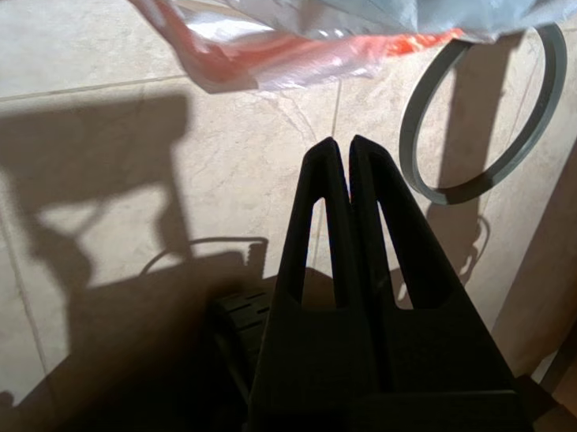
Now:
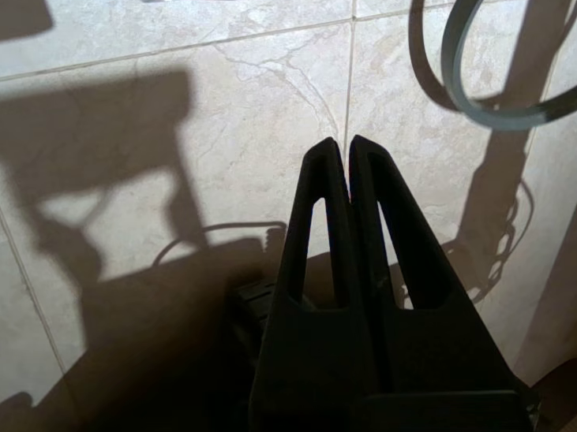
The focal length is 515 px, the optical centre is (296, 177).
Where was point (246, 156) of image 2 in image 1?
[236, 176]
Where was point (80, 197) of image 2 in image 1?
[78, 208]
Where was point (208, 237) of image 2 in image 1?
[194, 250]
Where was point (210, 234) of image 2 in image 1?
[196, 247]
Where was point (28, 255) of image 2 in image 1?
[24, 260]
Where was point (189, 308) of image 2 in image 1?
[171, 316]
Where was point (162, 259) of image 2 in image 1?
[150, 269]
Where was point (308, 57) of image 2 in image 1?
[300, 89]
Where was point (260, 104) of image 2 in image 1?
[253, 129]
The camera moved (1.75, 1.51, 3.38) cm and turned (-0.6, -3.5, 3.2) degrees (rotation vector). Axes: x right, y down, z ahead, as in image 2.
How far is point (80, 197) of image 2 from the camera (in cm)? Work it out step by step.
Same point in image 1: (78, 208)
Lens distortion: small
Without the rotation = (78, 208) rotated by (0.6, 3.5, -3.2) degrees = (116, 213)
Parallax in x = 116 - 80 = 36 px
Pixels from centre = 116 - 296 = -180 px
Depth = (focal length · move right - pixels from centre · move ahead) / parallax = (515 · 1.75 - (-180) · 3.38) / 36 = (901.25 - (-608.4)) / 36 = 1509.65 / 36 = 41.9 cm
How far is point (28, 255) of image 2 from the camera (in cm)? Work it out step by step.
Same point in image 1: (24, 260)
Lens distortion: small
Without the rotation = (24, 260) rotated by (0.6, 3.5, -3.2) degrees = (68, 266)
Parallax in x = 68 - 28 = 40 px
Pixels from centre = 68 - 296 = -228 px
Depth = (focal length · move right - pixels from centre · move ahead) / parallax = (515 · 1.75 - (-228) · 3.38) / 40 = (901.25 - (-770.64)) / 40 = 1671.89 / 40 = 41.8 cm
